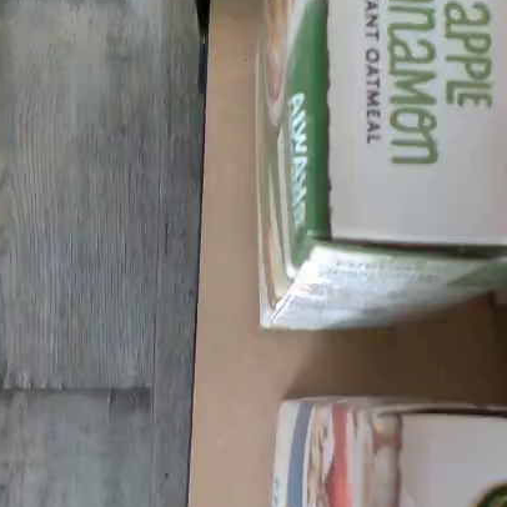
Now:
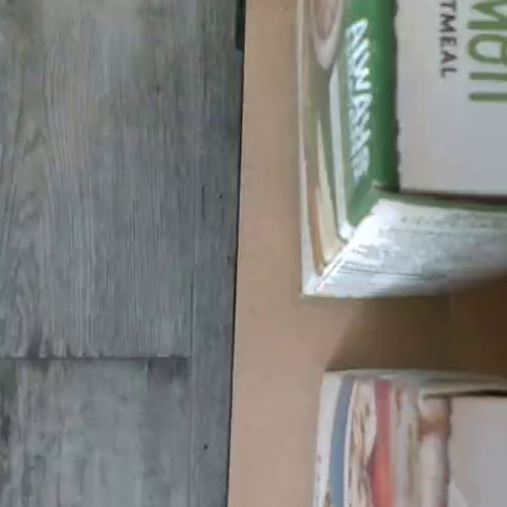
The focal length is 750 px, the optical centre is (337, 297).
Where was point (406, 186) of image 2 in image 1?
[337, 235]
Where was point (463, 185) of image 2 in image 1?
[386, 235]
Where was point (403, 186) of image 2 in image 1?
[335, 235]
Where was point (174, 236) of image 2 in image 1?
[138, 271]
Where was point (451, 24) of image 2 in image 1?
[376, 99]
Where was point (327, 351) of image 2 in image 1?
[286, 379]
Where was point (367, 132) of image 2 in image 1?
[304, 189]
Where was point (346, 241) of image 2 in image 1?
[292, 280]
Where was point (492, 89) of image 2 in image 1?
[411, 153]
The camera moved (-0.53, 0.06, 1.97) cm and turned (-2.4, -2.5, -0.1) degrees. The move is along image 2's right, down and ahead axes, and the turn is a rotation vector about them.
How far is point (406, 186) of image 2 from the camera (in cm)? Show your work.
Match in image 1: (337, 235)
Lens distortion: small
Without the rotation = (337, 235) rotated by (2.4, 2.5, 0.1) degrees = (370, 203)
Parallax in x = 370 − 406 = -36 px
Pixels from centre = 370 − 337 = 33 px
Depth = (focal length × move right − pixels from centre × move ahead) / parallax = (750 × (-0.53) − 33 × 1.97) / (-36) = (-397.5 − 65.01) / (-36) = -462.51 / (-36) = 12.8 cm
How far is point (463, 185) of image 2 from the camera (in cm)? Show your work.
Match in image 1: (386, 235)
Lens distortion: small
Without the rotation = (386, 235) rotated by (2.4, 2.5, 0.1) degrees = (419, 203)
Parallax in x = 419 − 463 = -44 px
Pixels from centre = 419 − 337 = 82 px
Depth = (focal length × move right − pixels from centre × move ahead) / parallax = (750 × (-0.53) − 82 × 1.97) / (-44) = (-397.5 − 161.54) / (-44) = -559.04 / (-44) = 12.7 cm
